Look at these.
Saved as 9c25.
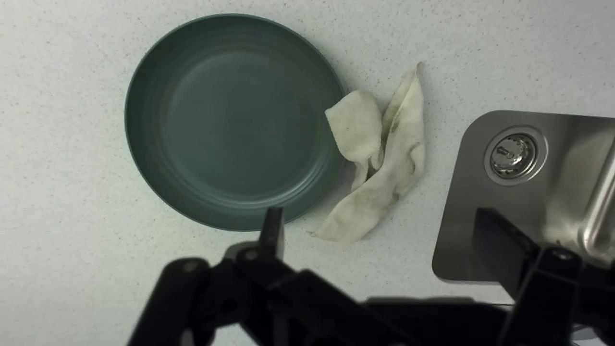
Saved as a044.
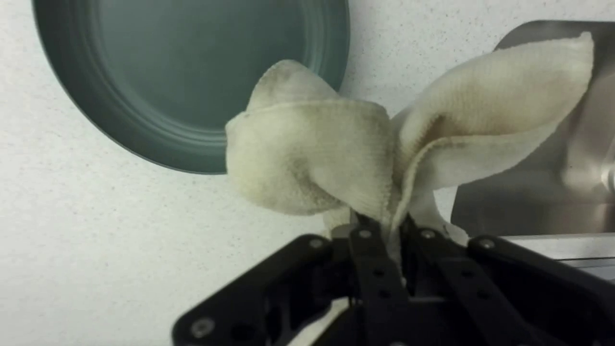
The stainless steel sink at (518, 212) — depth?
455 millimeters
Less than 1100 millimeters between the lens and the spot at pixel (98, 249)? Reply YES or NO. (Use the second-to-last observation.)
YES
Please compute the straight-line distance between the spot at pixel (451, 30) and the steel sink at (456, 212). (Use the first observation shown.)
240 millimeters
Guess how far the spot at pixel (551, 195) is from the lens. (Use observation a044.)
447 millimeters
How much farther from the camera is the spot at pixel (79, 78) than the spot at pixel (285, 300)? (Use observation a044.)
213 millimeters
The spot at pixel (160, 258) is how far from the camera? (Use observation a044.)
434 millimeters
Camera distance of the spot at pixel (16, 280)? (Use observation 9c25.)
494 millimeters
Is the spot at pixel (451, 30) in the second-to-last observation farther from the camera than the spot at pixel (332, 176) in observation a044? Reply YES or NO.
YES
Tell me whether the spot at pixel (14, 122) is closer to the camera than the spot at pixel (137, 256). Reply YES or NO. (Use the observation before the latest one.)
YES
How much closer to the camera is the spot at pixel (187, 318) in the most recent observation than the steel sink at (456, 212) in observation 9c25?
406 millimeters
